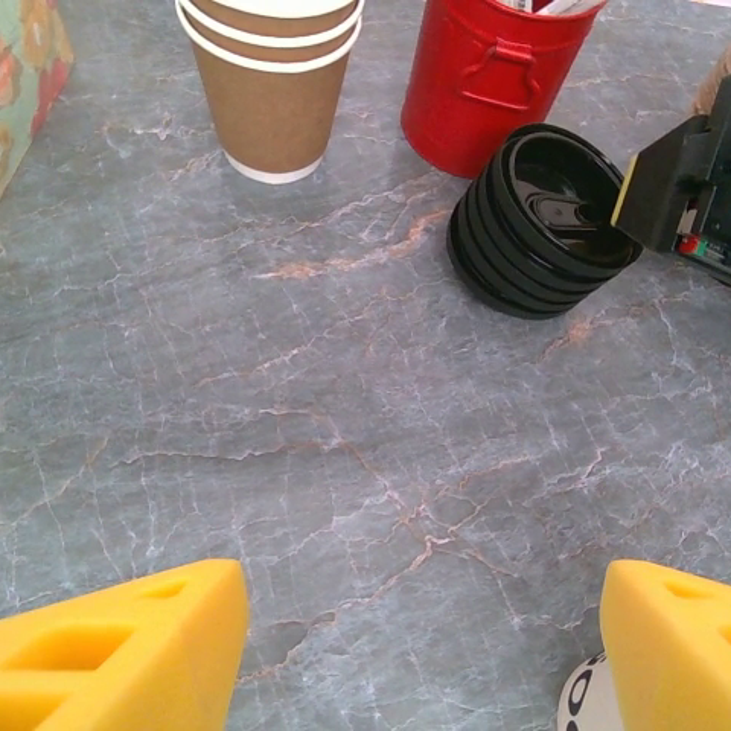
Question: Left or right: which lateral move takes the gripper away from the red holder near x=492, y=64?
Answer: Left

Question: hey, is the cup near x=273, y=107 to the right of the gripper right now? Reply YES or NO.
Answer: NO

